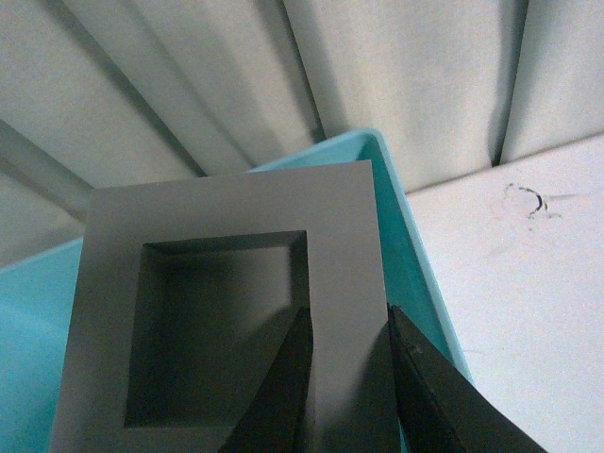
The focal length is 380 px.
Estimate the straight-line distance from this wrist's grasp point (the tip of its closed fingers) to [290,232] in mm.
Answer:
25

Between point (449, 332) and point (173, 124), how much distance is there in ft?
0.588

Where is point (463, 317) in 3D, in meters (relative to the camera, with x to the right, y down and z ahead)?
(0.103, 0.055, 0.238)

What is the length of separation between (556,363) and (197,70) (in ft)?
0.807

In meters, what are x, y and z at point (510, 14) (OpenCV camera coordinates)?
(0.108, -0.113, 0.194)

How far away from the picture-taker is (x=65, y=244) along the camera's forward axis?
269mm

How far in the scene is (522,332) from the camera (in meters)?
0.221

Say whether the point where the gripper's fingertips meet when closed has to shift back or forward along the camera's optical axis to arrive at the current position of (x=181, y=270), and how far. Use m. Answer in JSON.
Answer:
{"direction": "forward", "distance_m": 0.018}

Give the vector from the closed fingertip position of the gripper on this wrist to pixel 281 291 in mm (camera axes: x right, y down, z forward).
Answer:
(-14, -5, 11)

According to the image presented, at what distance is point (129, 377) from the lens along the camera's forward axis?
0.324 ft

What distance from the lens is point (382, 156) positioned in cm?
19.8

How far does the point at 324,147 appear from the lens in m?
0.217

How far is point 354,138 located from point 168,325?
0.146 metres

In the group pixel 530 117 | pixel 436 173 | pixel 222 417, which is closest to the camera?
pixel 222 417

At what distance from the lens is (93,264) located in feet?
0.361

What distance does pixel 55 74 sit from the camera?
0.594 ft

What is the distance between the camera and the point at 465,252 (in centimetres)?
26.1

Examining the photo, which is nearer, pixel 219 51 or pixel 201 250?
pixel 201 250

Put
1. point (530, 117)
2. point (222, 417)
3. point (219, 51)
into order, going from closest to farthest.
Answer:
point (222, 417) < point (219, 51) < point (530, 117)

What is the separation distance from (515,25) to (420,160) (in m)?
0.098

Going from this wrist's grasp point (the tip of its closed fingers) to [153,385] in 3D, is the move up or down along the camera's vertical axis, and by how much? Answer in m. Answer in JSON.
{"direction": "down", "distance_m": 0.022}

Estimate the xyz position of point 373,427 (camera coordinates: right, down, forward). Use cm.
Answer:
(1.6, 4.5, 8.5)

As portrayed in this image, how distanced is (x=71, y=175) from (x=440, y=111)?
0.826ft

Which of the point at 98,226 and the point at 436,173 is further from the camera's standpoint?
the point at 436,173

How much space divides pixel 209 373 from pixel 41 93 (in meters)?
0.167

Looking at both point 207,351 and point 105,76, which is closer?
point 207,351

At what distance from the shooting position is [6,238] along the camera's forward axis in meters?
0.284
